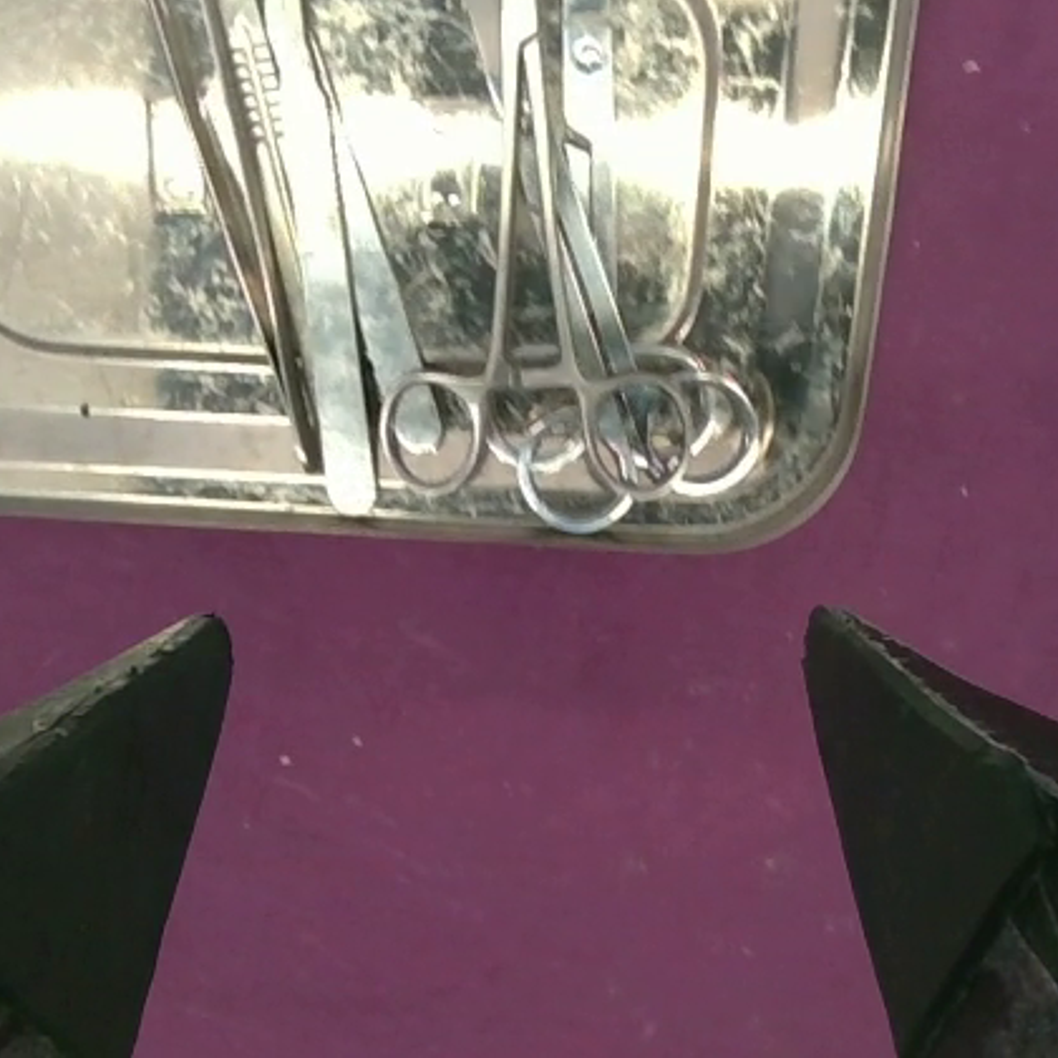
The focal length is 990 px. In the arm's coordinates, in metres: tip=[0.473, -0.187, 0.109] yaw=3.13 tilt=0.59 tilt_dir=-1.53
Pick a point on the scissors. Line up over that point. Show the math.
Scissors: at (603, 396)
Going straight down, the gripper lands at: (546, 479)
Error right in the image ≈ 0.013 m
Error up in the image ≈ 0.020 m
Image right, in the arm's axes = (cos(yaw), sin(yaw)) = (cos(3.13), sin(3.13)) = (-1.000, 0.012)
Image up, in the arm's axes = (-sin(yaw), cos(yaw)) = (-0.012, -1.000)
Move = error right × image right + error up × image up = 0.013 × (-1.000, 0.012) + 0.020 × (-0.012, -1.000) = (-0.013, -0.020) m
New position = tip + move = (0.473, -0.187) + (-0.013, -0.020) = (0.460, -0.207) m
Distance to move = √((-0.013)² + (-0.020)²) = 0.024 m
Lined up already (within 0.02 m)? 0.024 ≥ 0.02, so no
